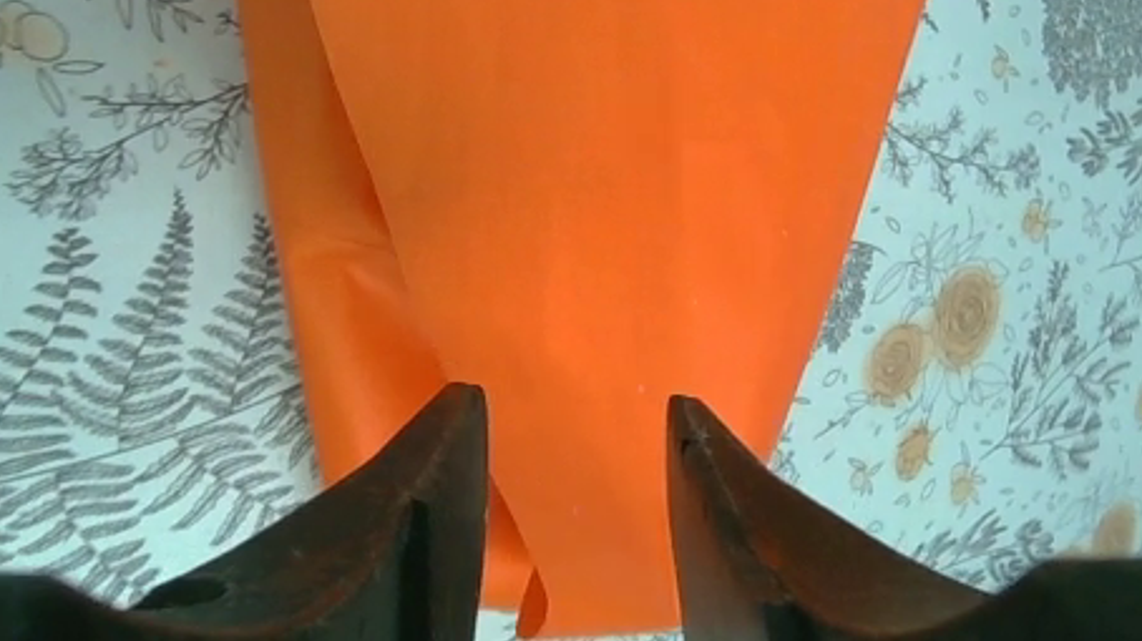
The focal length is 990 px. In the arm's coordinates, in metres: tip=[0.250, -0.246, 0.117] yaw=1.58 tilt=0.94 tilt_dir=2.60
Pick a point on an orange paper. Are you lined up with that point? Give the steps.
Orange paper: pixel (494, 227)
Going straight down, the gripper lands at: (370, 342)
Offset right in the image ≈ 0.025 m
Offset up in the image ≈ 0.024 m
Image right, in the arm's axes = (cos(yaw), sin(yaw)) = (cos(1.58), sin(1.58)) = (-0.009, 1.000)
Image up, in the arm's axes = (-sin(yaw), cos(yaw)) = (-1.000, -0.009)
Move = offset right · image right + offset up · image up = 0.025 · (-0.009, 1.000) + 0.024 · (-1.000, -0.009) = (-0.024, 0.025) m
New position = tip + move = (0.250, -0.246) + (-0.024, 0.025) = (0.226, -0.221) m
Length of the move = √((-0.024)² + 0.025²) = 0.035 m
Lined up (within 0.02 m)? 0.035 ≥ 0.02, so no
